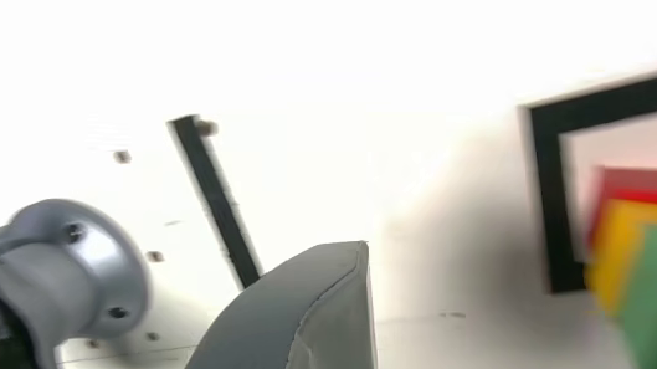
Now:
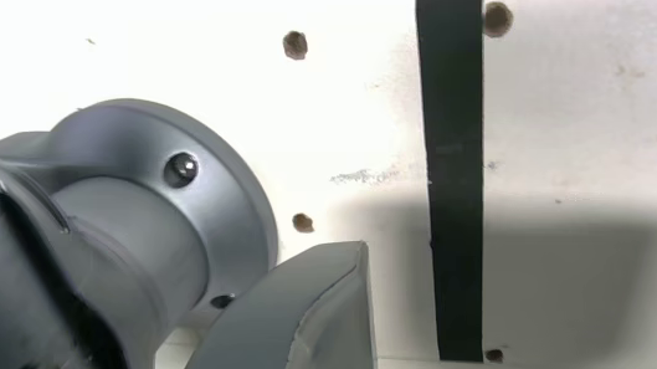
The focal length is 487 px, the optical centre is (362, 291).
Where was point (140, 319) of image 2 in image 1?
[46, 312]
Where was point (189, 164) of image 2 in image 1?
[82, 230]
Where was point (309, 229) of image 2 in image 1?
[163, 259]
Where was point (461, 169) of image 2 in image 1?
[227, 208]
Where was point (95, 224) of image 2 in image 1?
[21, 265]
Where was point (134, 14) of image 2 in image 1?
[44, 154]
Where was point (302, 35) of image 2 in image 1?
[126, 151]
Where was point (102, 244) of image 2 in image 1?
[23, 273]
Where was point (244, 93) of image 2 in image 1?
[106, 186]
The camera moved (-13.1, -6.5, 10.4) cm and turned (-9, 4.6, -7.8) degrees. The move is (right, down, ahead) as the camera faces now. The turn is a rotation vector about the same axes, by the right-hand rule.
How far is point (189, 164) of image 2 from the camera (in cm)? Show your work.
Same point in image 1: (82, 230)
Lens distortion: small
Without the rotation = (82, 230) rotated by (9, -4.6, 7.8) degrees = (32, 100)
Shift in x = 32 - 189 = -157 px
Pixels from centre = 32 - 362 = -330 px
Depth = (focal length × move right - pixels from centre × move ahead) / shift = (487 × (-13.1) - (-330) × 10.4) / (-157) = (-6379.7 - (-3432)) / (-157) = -2947.7 / (-157) = 18.8 cm
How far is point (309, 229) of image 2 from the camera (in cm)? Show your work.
Same point in image 1: (163, 259)
Lens distortion: small
Without the rotation = (163, 259) rotated by (9, -4.6, 7.8) degrees = (121, 147)
Shift in x = 121 - 309 = -188 px
Pixels from centre = 121 - 362 = -241 px
Depth = (focal length × move right - pixels from centre × move ahead) / shift = (487 × (-13.1) - (-241) × 10.4) / (-188) = (-6379.7 - (-2506.4)) / (-188) = -3873.3 / (-188) = 20.6 cm
